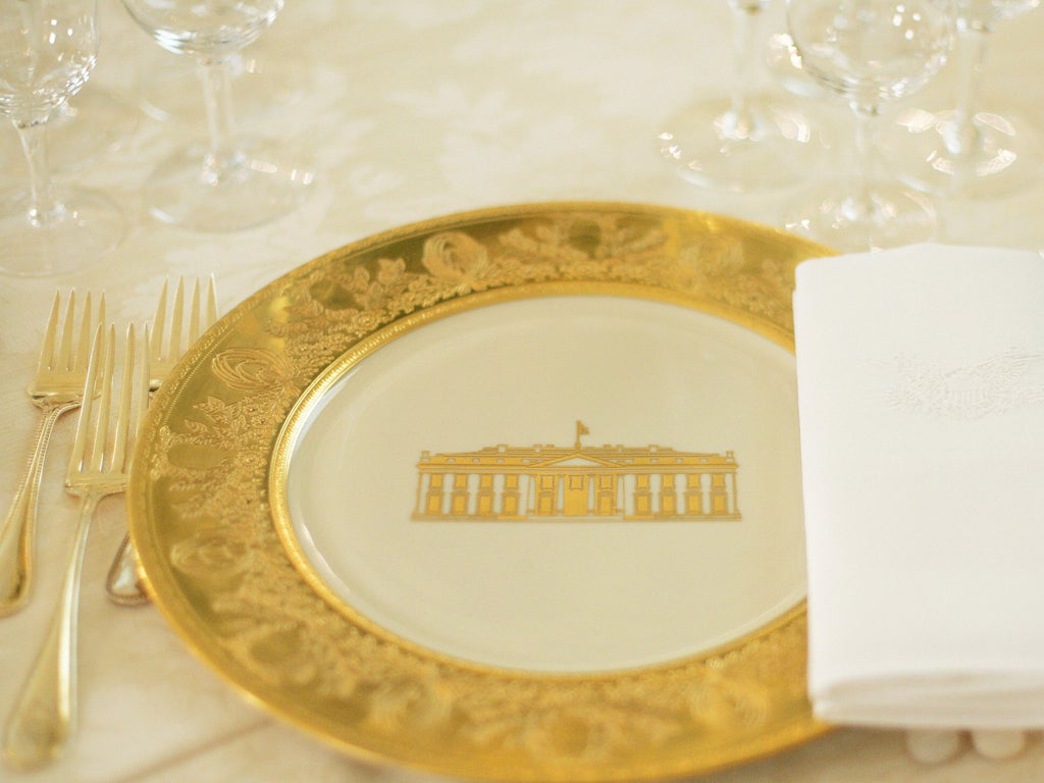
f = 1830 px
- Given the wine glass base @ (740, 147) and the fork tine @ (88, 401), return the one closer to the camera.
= fork tine
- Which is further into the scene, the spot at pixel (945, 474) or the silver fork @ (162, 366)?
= silver fork @ (162, 366)
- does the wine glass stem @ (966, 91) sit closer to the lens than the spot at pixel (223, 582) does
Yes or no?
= no
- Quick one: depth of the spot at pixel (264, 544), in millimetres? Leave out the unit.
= 578
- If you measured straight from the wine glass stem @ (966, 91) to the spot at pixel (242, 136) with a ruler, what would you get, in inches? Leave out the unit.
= 12.6
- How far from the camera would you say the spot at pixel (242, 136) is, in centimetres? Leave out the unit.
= 81.5
